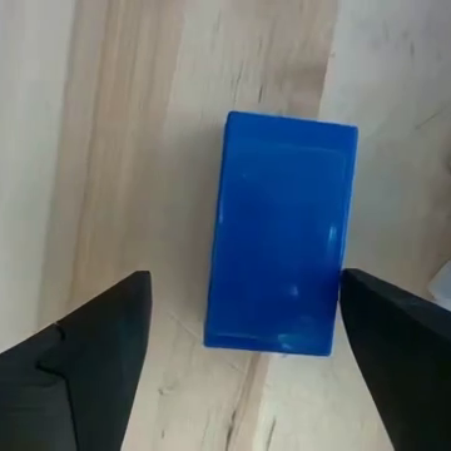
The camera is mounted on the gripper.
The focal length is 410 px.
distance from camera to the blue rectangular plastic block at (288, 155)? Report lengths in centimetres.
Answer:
10
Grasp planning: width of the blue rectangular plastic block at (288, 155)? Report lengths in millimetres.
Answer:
34
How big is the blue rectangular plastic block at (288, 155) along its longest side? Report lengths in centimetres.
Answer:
6
